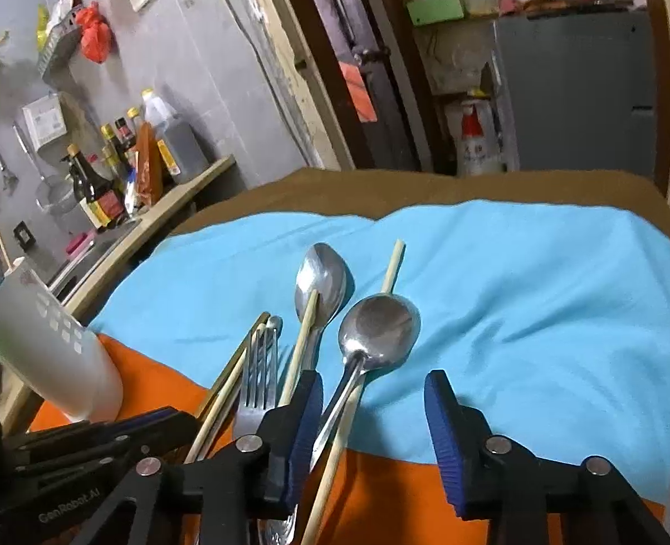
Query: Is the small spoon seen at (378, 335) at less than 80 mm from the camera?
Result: no
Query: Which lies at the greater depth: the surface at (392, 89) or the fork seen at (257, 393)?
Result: the surface at (392, 89)
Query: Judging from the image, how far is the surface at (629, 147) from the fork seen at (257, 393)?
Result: about 1061 mm
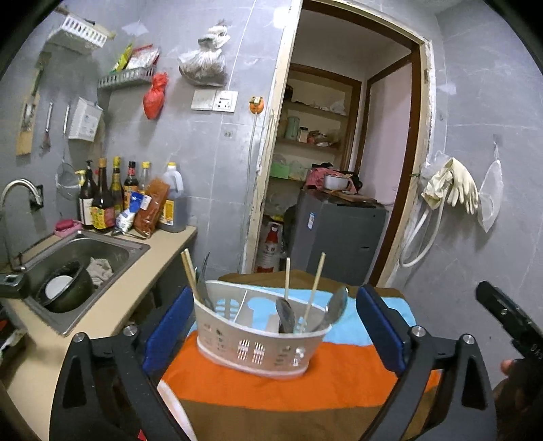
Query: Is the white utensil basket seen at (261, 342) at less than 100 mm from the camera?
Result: no
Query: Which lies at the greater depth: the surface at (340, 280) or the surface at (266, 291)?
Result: the surface at (340, 280)
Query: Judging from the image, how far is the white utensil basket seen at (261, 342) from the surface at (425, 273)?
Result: about 962 mm
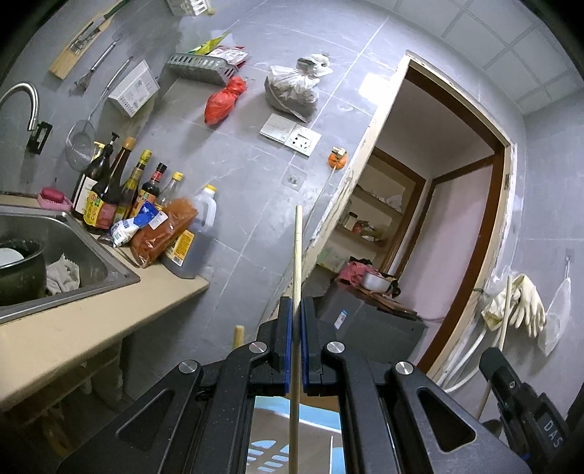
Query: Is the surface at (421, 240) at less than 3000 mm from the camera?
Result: yes
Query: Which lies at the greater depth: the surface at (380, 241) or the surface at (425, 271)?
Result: the surface at (380, 241)
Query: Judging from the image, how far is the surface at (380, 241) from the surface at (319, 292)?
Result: about 756 mm
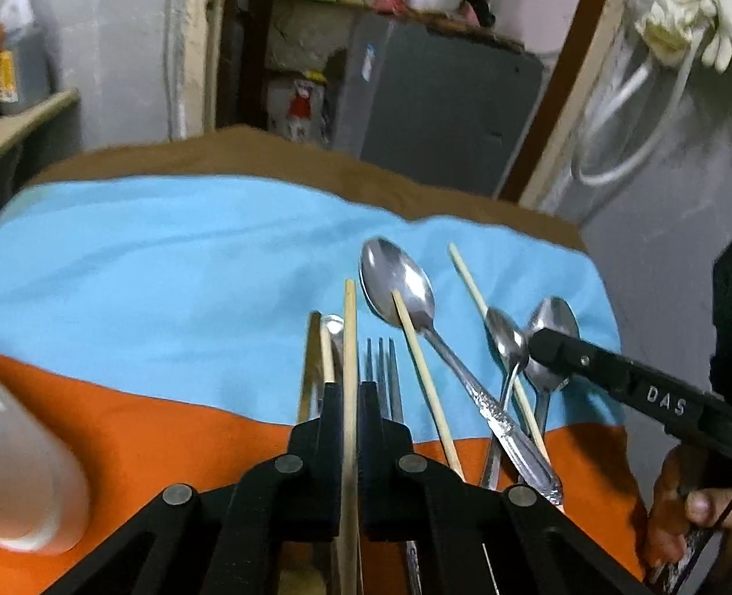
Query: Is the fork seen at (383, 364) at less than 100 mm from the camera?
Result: no
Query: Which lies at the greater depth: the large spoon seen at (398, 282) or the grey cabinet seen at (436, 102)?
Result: the grey cabinet
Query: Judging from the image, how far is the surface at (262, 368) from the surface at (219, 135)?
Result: about 223 mm
